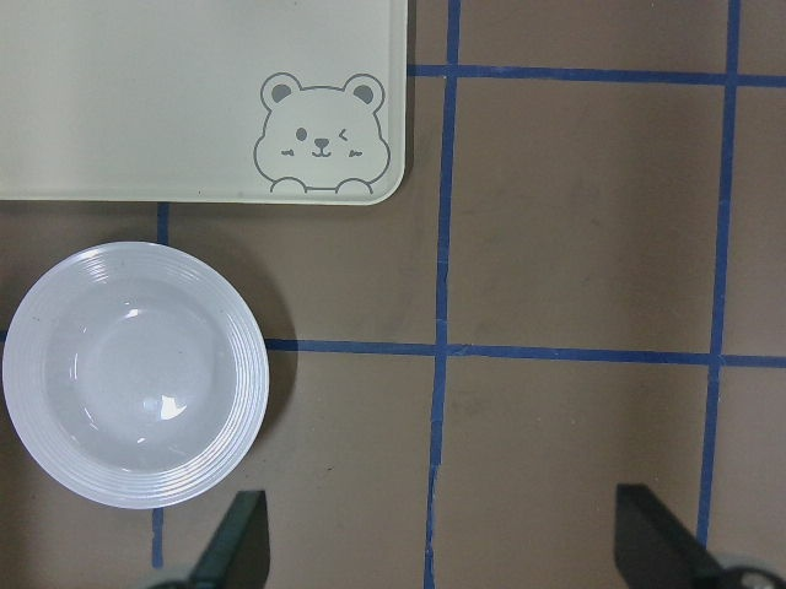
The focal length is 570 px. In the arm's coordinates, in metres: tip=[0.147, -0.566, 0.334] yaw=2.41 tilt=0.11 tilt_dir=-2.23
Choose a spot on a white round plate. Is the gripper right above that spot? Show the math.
White round plate: at (37, 369)
Spot straight below the gripper: (416, 365)
Error right in the image: about -0.319 m
Error up in the image: about 0.005 m
Image right, in the arm's axes = (cos(yaw), sin(yaw)) = (cos(2.41), sin(2.41)) = (-0.744, 0.668)
Image up, in the arm's axes = (-sin(yaw), cos(yaw)) = (-0.668, -0.744)
Move = error right * image right + error up * image up = -0.319 * (-0.744, 0.668) + 0.005 * (-0.668, -0.744) = (0.234, -0.217) m
New position = tip + move = (0.147, -0.566) + (0.234, -0.217) = (0.381, -0.783) m
Length of the move = sqrt(0.234^2 + (-0.217)^2) = 0.319 m
Lined up (within 0.02 m)? 0.319 >= 0.02, so no
